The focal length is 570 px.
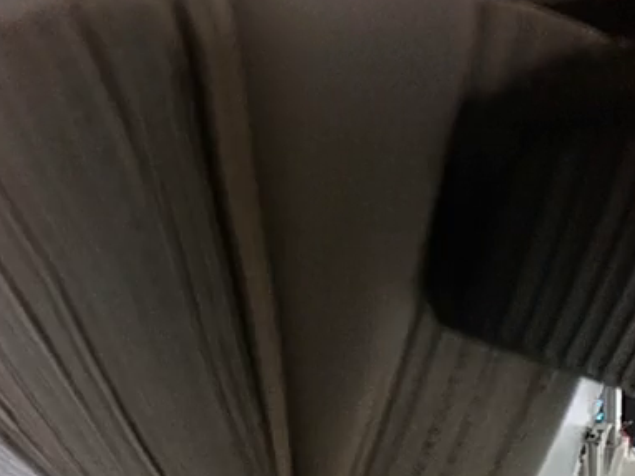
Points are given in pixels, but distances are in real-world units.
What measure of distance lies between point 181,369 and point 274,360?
11 mm

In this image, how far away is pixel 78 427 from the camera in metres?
0.062

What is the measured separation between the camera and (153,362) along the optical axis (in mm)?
61

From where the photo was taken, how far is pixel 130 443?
6.2cm

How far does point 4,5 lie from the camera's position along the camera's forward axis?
131 mm

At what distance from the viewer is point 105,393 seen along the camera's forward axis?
0.062 m

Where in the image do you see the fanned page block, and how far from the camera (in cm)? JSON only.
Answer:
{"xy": [125, 309], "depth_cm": 6.0}

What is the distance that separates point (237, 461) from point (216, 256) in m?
0.024

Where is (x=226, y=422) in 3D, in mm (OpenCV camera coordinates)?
(-10, 21, 61)

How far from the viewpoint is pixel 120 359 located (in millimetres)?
61

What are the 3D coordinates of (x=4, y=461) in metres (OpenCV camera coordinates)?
(-0.094, 0.069, 0.144)

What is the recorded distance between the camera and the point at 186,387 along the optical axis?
0.060 metres

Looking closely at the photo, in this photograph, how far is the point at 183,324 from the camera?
0.060 meters
